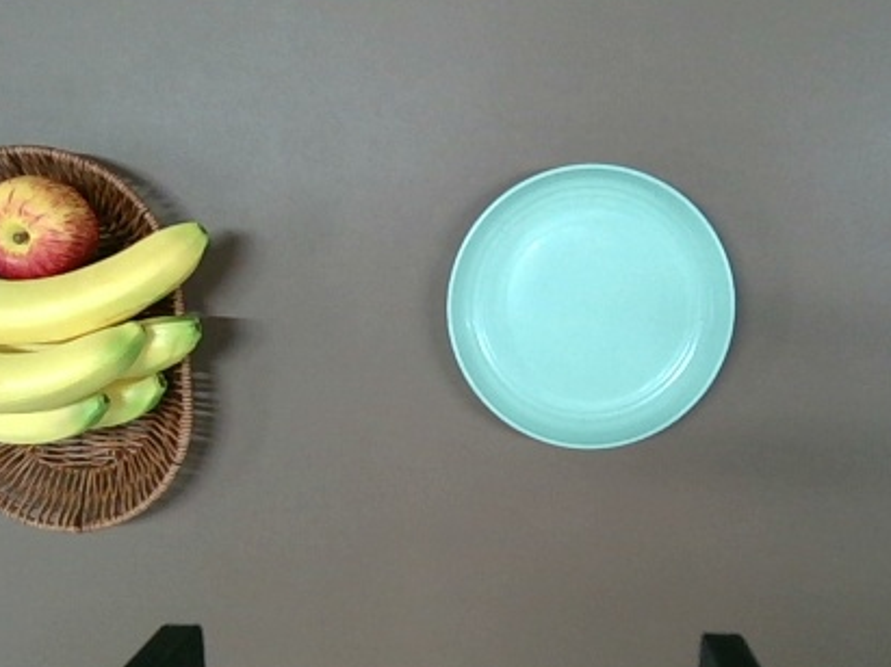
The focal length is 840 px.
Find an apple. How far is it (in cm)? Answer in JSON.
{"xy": [33, 228], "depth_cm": 53.9}
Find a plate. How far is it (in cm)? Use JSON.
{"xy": [592, 282], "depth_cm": 59.6}
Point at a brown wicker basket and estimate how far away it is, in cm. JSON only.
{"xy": [81, 484], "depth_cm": 63.7}
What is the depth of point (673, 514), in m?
0.63
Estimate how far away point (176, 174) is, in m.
0.60
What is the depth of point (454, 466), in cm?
63.1
